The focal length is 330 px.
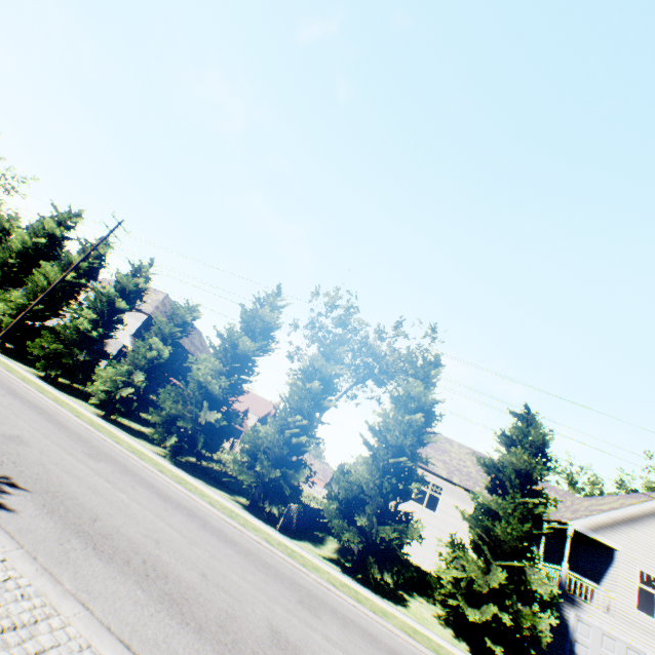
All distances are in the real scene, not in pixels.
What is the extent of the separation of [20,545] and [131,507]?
13.2 ft

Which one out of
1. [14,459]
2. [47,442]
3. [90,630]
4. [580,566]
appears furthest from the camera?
[580,566]

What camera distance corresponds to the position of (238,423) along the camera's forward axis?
61.4 feet

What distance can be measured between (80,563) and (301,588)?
664cm

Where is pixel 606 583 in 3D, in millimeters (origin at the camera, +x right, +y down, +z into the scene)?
(15274, 14080, 17962)

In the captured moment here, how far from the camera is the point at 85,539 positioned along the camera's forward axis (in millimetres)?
5519

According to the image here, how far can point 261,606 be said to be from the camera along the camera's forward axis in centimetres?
677

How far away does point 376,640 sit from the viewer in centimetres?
860

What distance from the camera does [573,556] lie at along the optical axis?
21.4 meters

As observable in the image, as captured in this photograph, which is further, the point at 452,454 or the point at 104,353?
the point at 452,454

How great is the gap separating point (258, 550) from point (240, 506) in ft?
20.7

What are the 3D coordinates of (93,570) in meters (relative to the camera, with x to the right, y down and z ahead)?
(-3.43, 3.58, 4.82)

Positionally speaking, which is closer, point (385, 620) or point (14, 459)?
point (14, 459)

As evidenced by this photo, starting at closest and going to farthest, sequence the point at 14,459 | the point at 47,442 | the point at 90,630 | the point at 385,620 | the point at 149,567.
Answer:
the point at 90,630, the point at 149,567, the point at 14,459, the point at 47,442, the point at 385,620

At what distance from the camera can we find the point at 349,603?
10571 mm

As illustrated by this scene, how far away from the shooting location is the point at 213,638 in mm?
4836

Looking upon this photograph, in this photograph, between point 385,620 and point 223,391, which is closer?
point 385,620

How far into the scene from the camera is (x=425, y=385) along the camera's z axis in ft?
59.3

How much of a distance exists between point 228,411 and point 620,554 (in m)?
23.1

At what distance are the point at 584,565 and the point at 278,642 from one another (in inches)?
938

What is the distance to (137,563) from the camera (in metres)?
5.69

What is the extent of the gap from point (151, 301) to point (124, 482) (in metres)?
29.3

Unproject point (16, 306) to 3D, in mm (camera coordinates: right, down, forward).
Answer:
(-21532, -1401, 22788)
